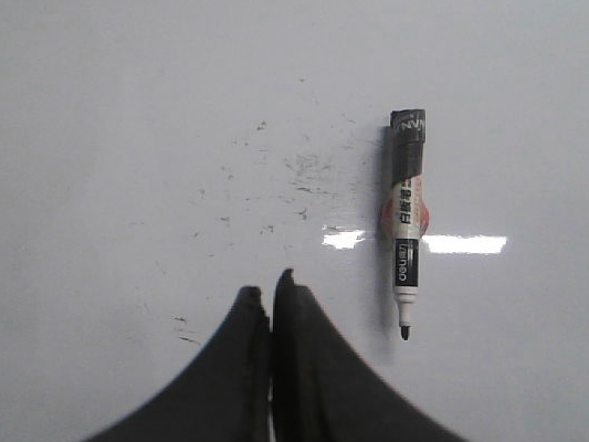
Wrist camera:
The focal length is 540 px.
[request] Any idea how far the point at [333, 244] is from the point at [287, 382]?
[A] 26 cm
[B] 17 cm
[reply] A
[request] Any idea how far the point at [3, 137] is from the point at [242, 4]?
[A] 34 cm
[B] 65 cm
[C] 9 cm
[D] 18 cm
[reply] D
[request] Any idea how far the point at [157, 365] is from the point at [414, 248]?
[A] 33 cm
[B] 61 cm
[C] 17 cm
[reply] C
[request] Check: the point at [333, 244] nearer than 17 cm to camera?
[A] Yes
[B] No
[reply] B
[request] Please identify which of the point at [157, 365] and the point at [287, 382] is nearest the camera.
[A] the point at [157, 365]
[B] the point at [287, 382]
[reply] B
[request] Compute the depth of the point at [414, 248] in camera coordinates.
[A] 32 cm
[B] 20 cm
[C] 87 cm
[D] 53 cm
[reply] A
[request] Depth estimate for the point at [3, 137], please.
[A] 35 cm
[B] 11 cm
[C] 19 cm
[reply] A
